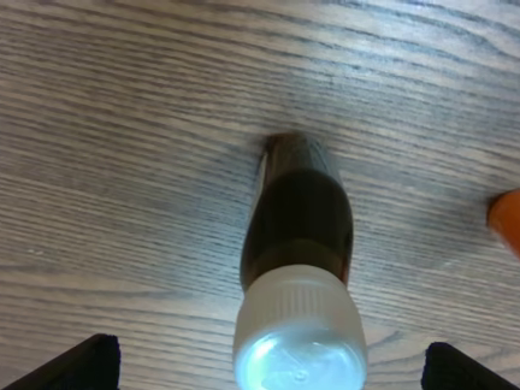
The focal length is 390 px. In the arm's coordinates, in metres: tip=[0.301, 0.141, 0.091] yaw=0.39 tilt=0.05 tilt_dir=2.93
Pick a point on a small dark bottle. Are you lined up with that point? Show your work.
Small dark bottle: pixel (296, 229)
Spot straight below the gripper: (266, 356)
Offset right in the image ≈ 0.007 m
Offset up in the image ≈ 0.024 m
Image right, in the arm's axes = (cos(yaw), sin(yaw)) = (cos(0.39), sin(0.39)) = (0.925, 0.380)
Image up, in the arm's axes = (-sin(yaw), cos(yaw)) = (-0.380, 0.925)
Move = offset right × image right + offset up × image up = 0.007 × (0.925, 0.380) + 0.024 × (-0.380, 0.925) = (-0.003, 0.025) m
New position = tip + move = (0.301, 0.141) + (-0.003, 0.025) = (0.298, 0.166) m
Length of the move = √((-0.003)² + 0.025²) = 0.025 m
Lined up (within 0.02 m)? 0.025 ≥ 0.02, so no
